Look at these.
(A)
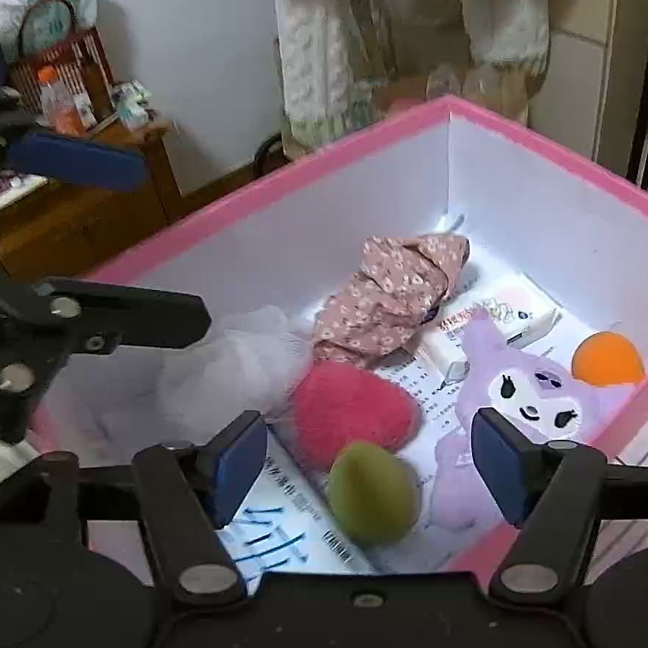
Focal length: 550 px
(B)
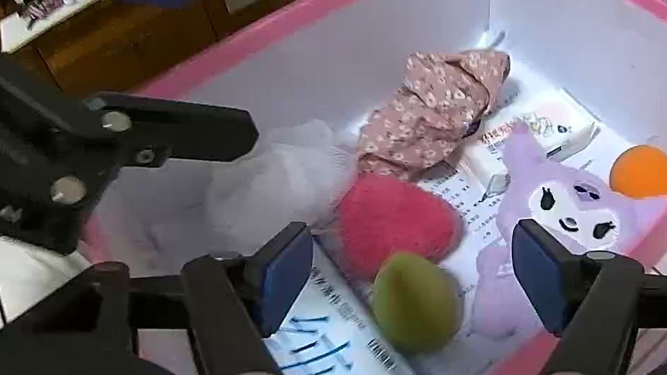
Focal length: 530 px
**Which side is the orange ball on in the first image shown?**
Right

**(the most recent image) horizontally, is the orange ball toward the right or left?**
Right

